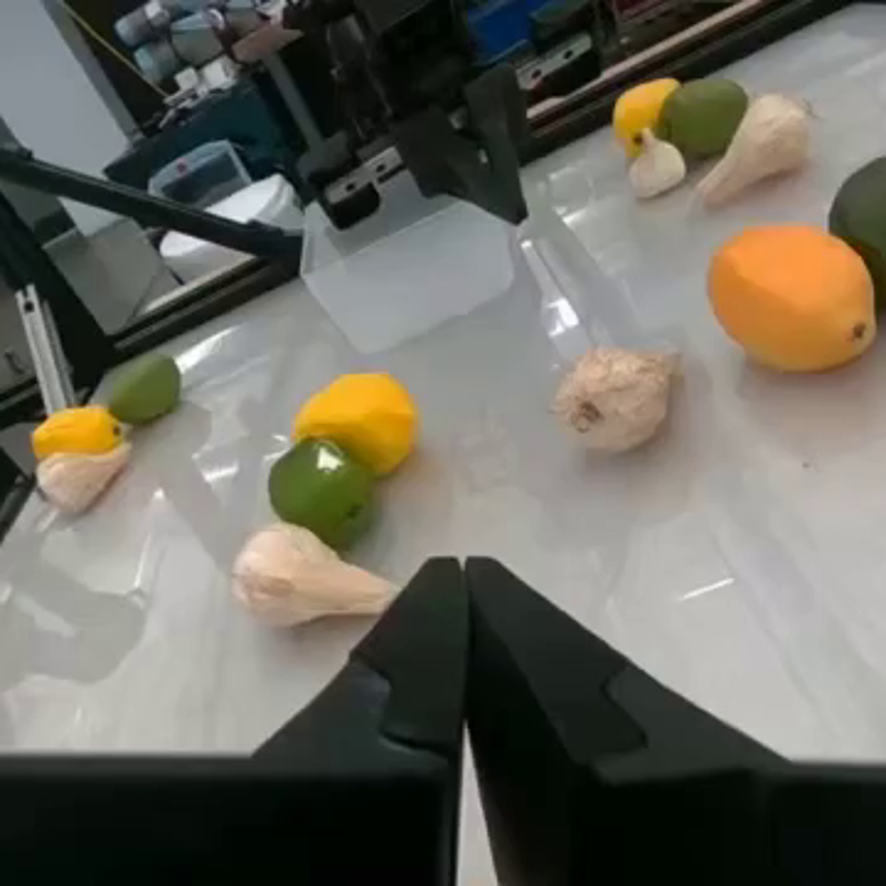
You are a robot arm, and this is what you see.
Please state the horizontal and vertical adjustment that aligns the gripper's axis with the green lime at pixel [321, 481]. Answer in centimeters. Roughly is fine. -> 4 cm left, then 8 cm down
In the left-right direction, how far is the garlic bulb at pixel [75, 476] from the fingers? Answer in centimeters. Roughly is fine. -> 21 cm left
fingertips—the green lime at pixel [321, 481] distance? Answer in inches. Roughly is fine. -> 9 in
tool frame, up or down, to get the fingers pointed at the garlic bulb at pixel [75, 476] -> down
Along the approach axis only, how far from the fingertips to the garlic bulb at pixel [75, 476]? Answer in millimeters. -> 368 mm
